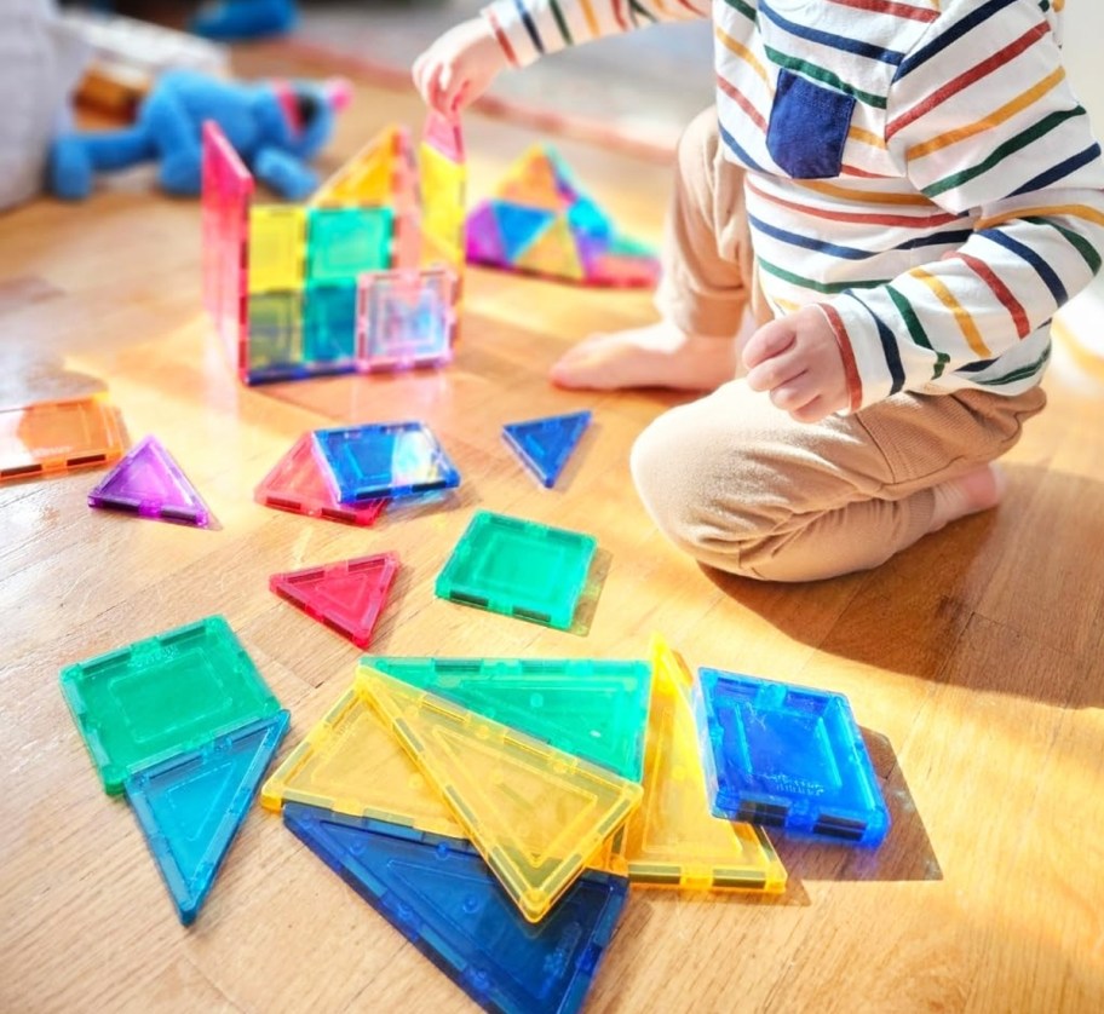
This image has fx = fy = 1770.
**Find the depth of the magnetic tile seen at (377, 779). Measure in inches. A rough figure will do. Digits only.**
30

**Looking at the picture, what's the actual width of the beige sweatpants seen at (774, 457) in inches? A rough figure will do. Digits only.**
9

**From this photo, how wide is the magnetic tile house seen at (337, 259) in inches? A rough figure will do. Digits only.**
6

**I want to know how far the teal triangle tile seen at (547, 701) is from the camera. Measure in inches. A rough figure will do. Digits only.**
32

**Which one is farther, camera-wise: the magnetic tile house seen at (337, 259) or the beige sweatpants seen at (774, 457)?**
magnetic tile house

